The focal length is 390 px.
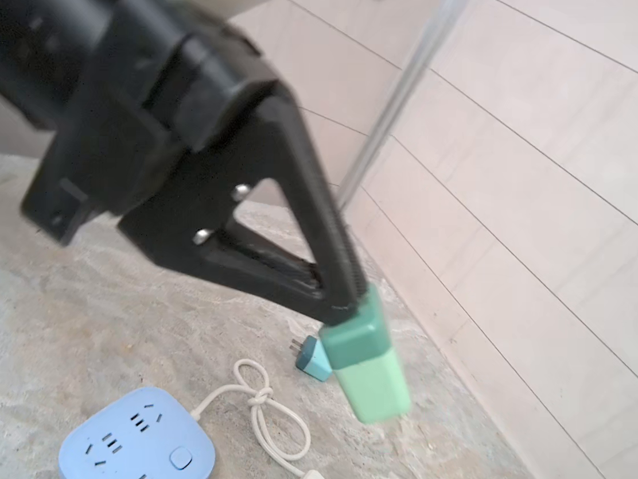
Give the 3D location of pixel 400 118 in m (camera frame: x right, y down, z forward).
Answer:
(0.171, -0.230, 0.868)

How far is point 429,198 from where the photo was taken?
784 millimetres

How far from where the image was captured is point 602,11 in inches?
24.25

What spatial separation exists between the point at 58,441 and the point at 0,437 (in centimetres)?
3.9

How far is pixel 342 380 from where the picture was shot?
0.15 metres

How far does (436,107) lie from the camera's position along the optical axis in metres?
0.80

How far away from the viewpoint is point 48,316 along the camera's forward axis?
38.1cm

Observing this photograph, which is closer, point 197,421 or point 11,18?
point 11,18

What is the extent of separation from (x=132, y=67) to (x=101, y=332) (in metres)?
0.38

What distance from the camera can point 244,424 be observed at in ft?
1.29

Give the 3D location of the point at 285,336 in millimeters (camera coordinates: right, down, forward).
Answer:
(-49, 131, 534)

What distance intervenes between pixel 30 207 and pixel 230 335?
0.39 metres

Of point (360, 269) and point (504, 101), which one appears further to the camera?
point (504, 101)

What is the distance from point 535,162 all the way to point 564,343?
27.0cm

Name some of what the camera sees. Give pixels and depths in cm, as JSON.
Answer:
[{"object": "blue round socket hub", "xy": [135, 458], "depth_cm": 28.2}]

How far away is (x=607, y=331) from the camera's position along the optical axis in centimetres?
53.3

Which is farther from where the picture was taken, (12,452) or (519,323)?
(519,323)

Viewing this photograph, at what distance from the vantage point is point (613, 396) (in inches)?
20.25
